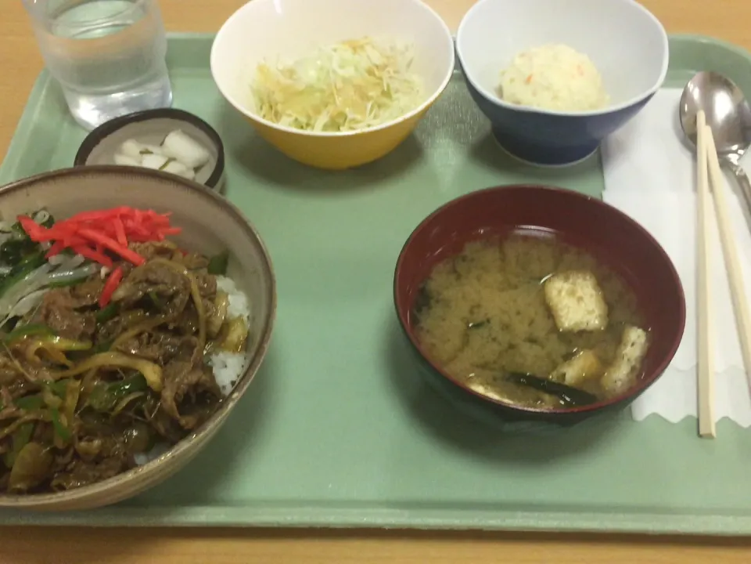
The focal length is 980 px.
Operator: Under 57 centimeters from the camera, the red lacquer soup bowl at (569, 229)?
Robot: yep
Operator: For this image, determine the depth of the fried tofu piece at (626, 361). (Unit: centimetres) Number only.
Robot: 40.9
Operator: Depth estimate for the wooden chopstick at (703, 289), please. (Unit: centimetres) Number only.
Robot: 44.0
Operator: Would you say the small black dish is behind the spot at (361, 391), depth-wise, from the camera's view?
Robot: yep
Operator: Estimate the real-world distance between the small black dish at (155, 135) and the spot at (29, 217). (Unit: centimetres) Number only.
Robot: 10.5
Operator: Give the depth of the spot at (588, 91) relative to the camera. (Unit: centimetres) Number only.
Robot: 49.3
Operator: depth from camera for the spot at (335, 254)
(Unit: centimetres) Number only.
Robot: 46.8
Operator: Tell me if the spot at (29, 217) is beyond 80 centimeters from the camera.
Robot: nope
